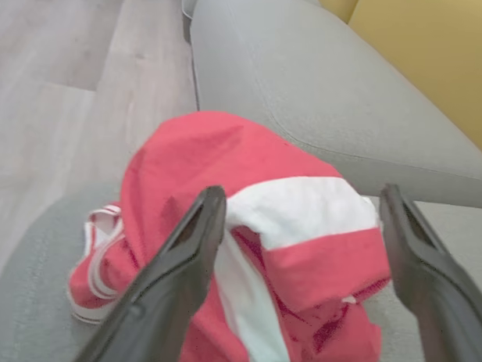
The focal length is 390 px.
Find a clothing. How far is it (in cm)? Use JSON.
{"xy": [269, 166], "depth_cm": 23.7}
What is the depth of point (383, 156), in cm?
65.7
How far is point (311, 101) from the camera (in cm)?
70.9
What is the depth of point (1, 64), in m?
1.070
